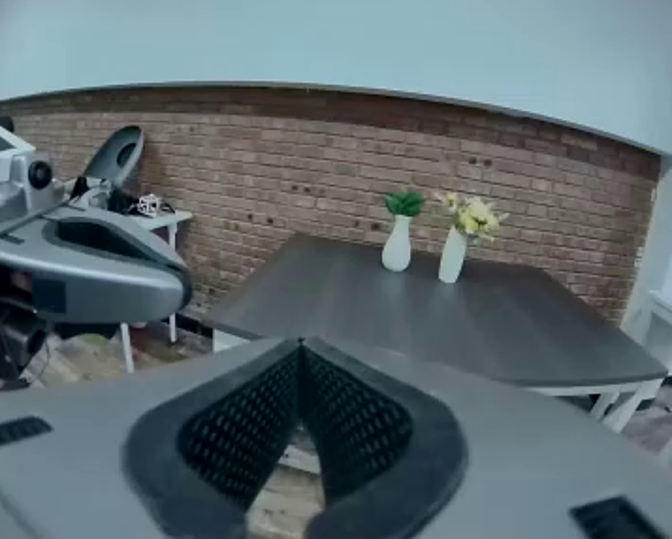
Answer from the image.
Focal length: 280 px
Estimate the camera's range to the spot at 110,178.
1139 millimetres
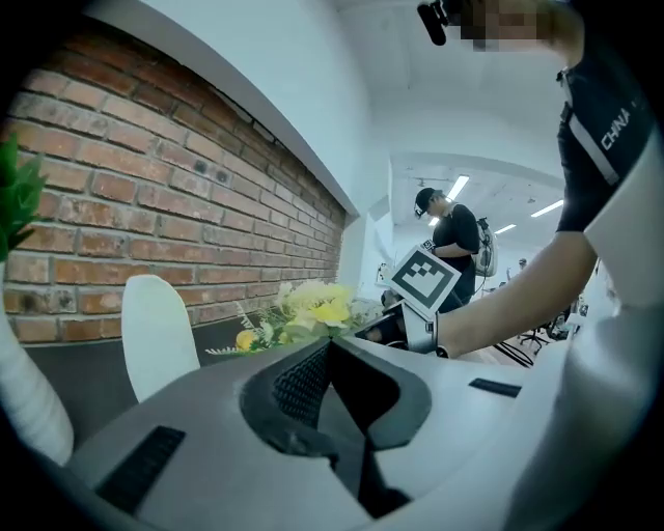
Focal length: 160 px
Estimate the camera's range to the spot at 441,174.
2534 millimetres
